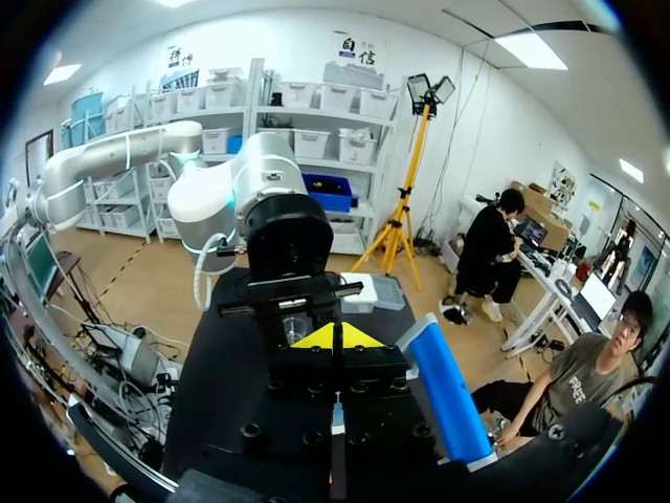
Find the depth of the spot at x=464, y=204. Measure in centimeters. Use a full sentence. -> Seen from the camera, the spot at x=464, y=204 lies at a depth of 215 cm.
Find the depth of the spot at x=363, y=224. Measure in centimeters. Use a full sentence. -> Seen from the camera, the spot at x=363, y=224 lies at a depth of 235 cm.
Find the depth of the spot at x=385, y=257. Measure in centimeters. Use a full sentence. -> Seen from the camera, the spot at x=385, y=257 lies at a depth of 210 cm.
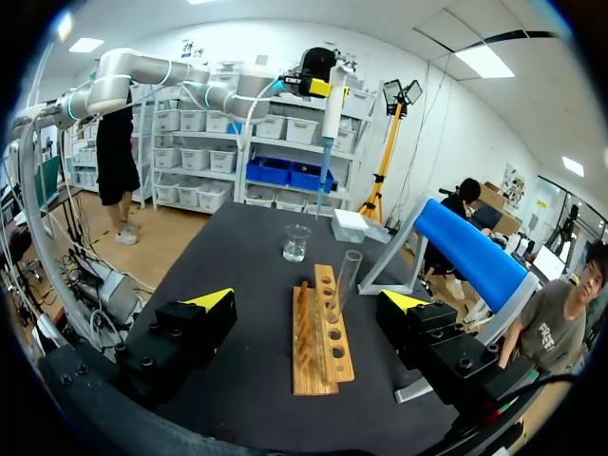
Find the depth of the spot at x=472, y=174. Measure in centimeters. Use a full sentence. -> Seen from the camera, the spot at x=472, y=174 lies at a depth of 245 cm.
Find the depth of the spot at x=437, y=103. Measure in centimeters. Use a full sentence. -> Seen from the camera, the spot at x=437, y=103 lies at a depth of 200 cm.
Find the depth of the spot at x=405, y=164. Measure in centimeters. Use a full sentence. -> Seen from the camera, the spot at x=405, y=164 lies at a depth of 239 cm.
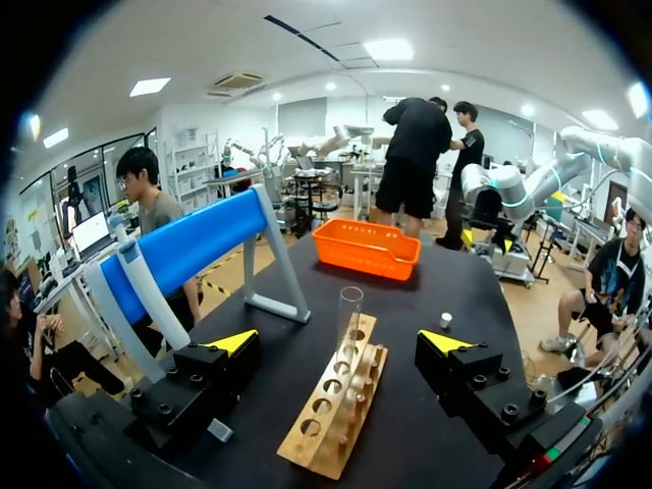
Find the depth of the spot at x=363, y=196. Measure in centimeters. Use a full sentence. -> Seen from the camera, the spot at x=363, y=196 lies at a depth of 356 cm.
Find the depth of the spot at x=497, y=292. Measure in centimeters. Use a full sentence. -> Seen from the camera, the spot at x=497, y=292 lies at a depth of 48 cm.
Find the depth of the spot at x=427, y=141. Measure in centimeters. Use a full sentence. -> Seen from the camera, the spot at x=427, y=141 lies at a depth of 115 cm.
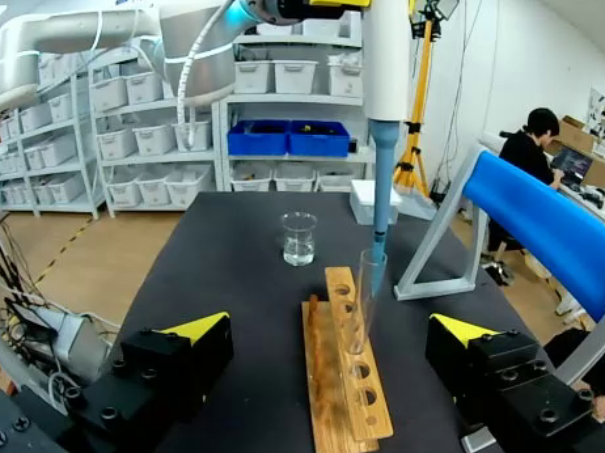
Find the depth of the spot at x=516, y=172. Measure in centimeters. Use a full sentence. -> Seen from the camera, the spot at x=516, y=172 lies at a depth of 24 cm.
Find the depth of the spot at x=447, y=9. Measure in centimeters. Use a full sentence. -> Seen from the camera, the spot at x=447, y=9 lies at a depth of 118 cm.
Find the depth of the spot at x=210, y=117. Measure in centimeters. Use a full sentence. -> Seen from the camera, the spot at x=210, y=117 lies at a depth of 207 cm.
